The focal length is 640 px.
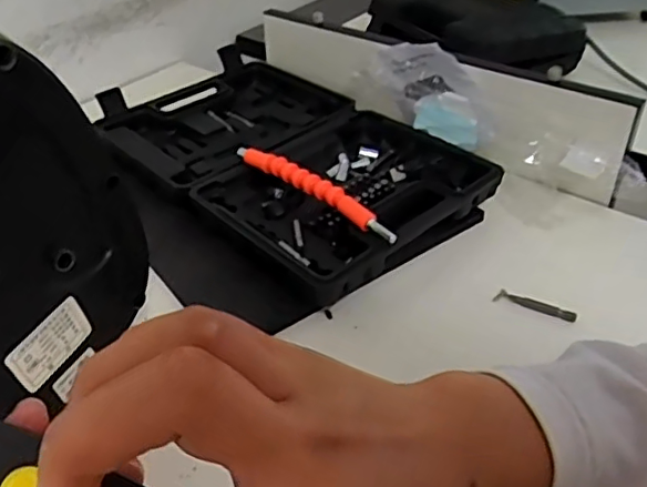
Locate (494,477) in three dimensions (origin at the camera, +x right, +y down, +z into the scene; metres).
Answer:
(0.055, 0.074, 0.206)

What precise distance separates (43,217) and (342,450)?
23.5cm

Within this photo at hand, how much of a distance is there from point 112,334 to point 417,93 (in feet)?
1.12

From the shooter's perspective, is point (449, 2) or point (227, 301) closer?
point (227, 301)

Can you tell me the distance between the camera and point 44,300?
35.1cm

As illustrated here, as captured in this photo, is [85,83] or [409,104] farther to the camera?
[85,83]

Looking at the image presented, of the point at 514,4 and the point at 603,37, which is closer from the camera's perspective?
the point at 514,4

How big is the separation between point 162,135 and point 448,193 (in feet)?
0.95

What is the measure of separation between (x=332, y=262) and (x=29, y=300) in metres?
0.20

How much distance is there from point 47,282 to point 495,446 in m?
0.25

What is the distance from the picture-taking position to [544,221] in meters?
0.53

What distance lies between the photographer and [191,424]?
13.1 centimetres

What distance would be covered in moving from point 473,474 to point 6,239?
24.7cm

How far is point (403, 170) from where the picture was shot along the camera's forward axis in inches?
21.78

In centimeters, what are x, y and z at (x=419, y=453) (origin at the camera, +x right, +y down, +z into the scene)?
(2.8, 6.2, 19.0)

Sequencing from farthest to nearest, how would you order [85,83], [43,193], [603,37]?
[603,37] → [85,83] → [43,193]

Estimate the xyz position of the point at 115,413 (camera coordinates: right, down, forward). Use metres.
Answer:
(-0.042, 0.034, 0.129)

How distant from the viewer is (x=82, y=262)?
0.36 meters

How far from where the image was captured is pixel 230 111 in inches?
25.95

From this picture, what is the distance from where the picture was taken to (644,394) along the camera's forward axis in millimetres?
260

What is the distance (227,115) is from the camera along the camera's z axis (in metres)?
0.65

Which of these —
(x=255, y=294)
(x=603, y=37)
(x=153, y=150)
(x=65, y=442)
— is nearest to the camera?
(x=65, y=442)

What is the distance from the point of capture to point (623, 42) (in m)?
0.85
